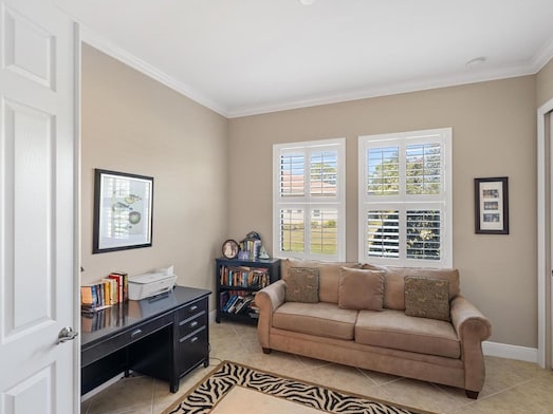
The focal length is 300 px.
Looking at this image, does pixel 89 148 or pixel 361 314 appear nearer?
pixel 89 148

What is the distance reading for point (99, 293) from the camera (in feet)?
7.61

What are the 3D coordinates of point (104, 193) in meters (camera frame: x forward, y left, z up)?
(2.55, 1.47, 0.11)

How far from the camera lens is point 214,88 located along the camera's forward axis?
3.56 meters

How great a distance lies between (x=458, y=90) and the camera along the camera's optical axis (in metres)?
3.23

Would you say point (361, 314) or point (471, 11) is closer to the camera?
point (471, 11)

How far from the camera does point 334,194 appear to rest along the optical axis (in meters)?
3.79

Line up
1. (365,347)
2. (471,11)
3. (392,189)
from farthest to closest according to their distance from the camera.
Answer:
(392,189) > (365,347) > (471,11)

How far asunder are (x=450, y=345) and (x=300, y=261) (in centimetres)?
174

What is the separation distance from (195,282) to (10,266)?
8.46 feet

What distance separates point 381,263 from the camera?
11.5 feet

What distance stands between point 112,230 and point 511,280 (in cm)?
391

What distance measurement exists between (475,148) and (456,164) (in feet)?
0.78

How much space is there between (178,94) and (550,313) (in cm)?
441

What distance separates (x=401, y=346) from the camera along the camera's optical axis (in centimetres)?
250

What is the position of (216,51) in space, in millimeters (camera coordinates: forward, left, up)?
(2739, 548, 1421)

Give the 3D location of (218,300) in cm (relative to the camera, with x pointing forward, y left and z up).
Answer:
(396, 78, -126)

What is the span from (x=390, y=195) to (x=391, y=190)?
0.06 meters

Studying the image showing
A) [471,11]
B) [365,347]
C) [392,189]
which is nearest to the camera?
[471,11]

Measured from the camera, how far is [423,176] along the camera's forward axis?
338cm

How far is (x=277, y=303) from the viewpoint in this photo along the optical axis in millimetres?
3155

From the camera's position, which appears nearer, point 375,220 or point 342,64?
point 342,64

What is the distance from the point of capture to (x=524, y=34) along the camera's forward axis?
247 cm
